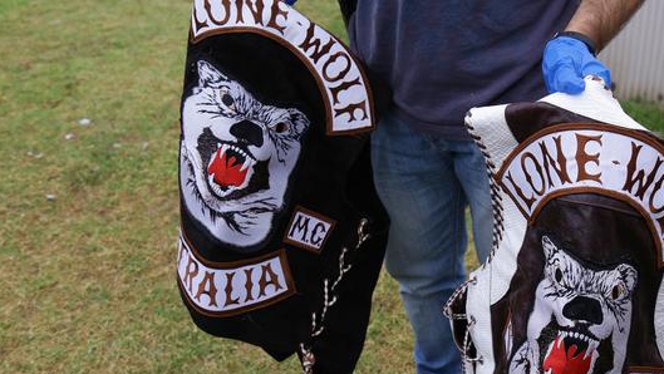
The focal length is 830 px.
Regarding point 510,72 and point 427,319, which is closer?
point 510,72

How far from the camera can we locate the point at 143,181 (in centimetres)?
380

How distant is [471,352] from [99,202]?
2460mm

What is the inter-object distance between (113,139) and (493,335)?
10.1 feet

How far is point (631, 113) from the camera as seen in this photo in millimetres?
3921

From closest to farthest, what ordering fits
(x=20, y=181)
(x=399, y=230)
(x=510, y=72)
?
(x=510, y=72) → (x=399, y=230) → (x=20, y=181)

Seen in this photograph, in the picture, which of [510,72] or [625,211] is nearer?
[625,211]

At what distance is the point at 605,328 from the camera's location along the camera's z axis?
4.01 ft

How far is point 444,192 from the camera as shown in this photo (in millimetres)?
1864

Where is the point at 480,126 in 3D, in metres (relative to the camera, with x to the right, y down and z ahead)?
(0.24, -0.10, 1.33)

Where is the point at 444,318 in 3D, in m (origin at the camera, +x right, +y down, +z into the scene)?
(0.28, 0.33, 2.06)

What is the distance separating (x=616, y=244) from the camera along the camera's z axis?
1.19 metres

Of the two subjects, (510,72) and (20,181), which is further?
(20,181)

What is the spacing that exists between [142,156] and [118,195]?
1.14 feet

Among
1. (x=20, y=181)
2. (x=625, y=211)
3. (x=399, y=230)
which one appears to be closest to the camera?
(x=625, y=211)

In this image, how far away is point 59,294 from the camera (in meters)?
3.08

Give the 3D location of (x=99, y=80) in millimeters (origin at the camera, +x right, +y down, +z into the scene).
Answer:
(-1363, -623, 4890)

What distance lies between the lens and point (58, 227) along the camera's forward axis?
3.50 metres

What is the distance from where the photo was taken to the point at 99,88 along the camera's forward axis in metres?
4.79

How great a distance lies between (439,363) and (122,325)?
4.14ft

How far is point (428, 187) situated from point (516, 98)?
1.09ft

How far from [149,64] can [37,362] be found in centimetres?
267

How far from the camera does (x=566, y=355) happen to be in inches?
48.7
